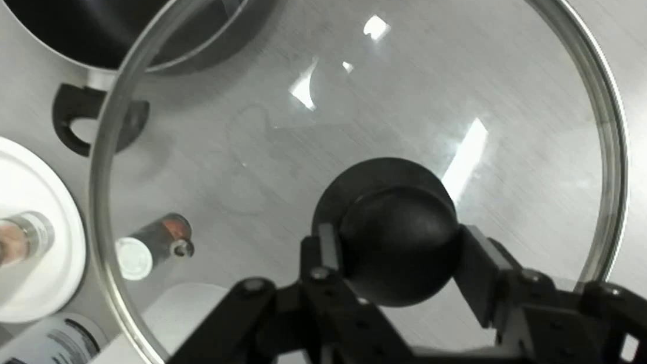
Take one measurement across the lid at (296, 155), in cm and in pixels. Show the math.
Real span ~ 24.3 cm
Edge pixels: (89, 196), (618, 94)
Span in the image = sqrt((618 - 89)**2 + (196 - 94)**2) = 539 px
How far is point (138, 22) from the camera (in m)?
0.437
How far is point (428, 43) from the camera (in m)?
0.402
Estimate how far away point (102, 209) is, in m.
0.202
